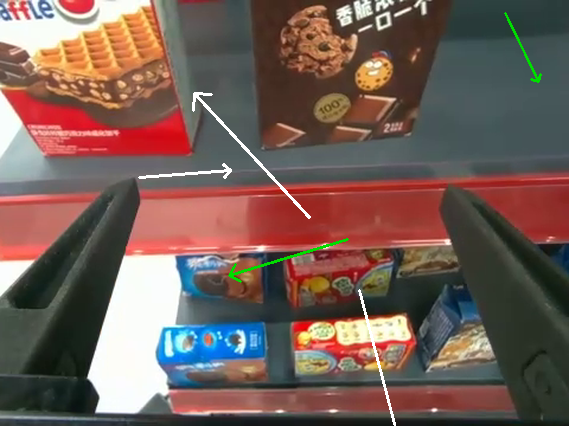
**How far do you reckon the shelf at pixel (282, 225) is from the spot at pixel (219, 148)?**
About 2.3 inches, straight-line.

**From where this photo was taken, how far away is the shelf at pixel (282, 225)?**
Roughly 8.4 inches.

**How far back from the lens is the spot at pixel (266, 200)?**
Depth: 8.1 inches.

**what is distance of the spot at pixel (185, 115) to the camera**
I'd say 8.2 inches.

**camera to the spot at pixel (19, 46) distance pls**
6.6 inches, roughly.

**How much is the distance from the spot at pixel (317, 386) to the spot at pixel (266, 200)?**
Around 14.0 inches, point to point.

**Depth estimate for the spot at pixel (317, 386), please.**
That's 18.9 inches.

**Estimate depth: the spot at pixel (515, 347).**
About 3.6 inches from the camera.

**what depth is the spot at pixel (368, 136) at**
Estimated at 8.5 inches.

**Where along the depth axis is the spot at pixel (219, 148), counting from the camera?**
8.8 inches.

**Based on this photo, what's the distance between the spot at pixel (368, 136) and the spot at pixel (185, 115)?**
Straight line: 3.9 inches.

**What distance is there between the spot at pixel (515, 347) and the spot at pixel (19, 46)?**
Estimated: 8.6 inches.

